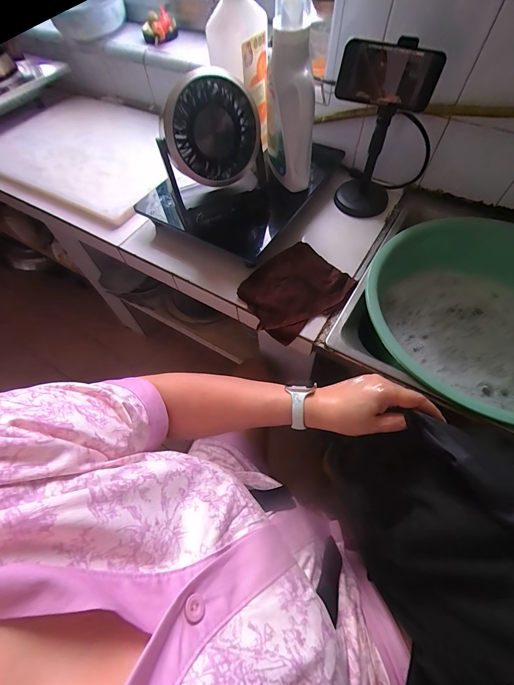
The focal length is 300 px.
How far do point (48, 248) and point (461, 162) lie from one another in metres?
1.438

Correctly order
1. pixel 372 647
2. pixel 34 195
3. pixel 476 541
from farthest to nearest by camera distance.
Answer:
pixel 34 195
pixel 372 647
pixel 476 541

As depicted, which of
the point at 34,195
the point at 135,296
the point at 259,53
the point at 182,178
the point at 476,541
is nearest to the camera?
the point at 476,541

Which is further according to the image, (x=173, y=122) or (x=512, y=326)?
(x=512, y=326)

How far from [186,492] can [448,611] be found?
281 mm

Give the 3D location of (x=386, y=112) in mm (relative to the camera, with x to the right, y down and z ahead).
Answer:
(208, -370, 479)

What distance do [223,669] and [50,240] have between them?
1415mm

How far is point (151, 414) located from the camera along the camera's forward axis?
341mm

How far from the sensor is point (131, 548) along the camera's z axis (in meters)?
0.215

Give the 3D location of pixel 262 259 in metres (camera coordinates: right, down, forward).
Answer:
(0.010, -0.152, 0.546)

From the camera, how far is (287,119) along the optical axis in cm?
50.5

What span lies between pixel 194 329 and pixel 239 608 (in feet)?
2.628

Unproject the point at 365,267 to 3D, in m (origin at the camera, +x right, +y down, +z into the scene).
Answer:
(0.203, -0.141, 0.558)

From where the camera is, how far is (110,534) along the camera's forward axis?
209mm

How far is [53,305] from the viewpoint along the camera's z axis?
1.544 m

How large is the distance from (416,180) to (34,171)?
922 millimetres

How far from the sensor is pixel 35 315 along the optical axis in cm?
158.6

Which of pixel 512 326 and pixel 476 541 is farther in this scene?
pixel 512 326

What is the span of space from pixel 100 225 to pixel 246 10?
0.465 metres

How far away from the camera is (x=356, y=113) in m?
0.602

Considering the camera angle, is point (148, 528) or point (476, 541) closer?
point (148, 528)

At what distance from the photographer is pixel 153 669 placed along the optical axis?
171 mm

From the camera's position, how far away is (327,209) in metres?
0.636
